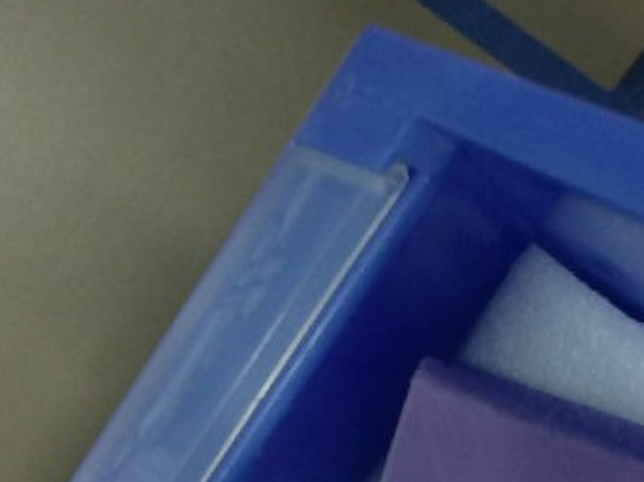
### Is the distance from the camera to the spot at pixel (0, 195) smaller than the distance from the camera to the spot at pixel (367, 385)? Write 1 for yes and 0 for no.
0

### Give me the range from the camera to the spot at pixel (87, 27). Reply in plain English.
238 mm from the camera.

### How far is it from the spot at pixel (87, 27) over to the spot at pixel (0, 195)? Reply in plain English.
roughly 49 mm

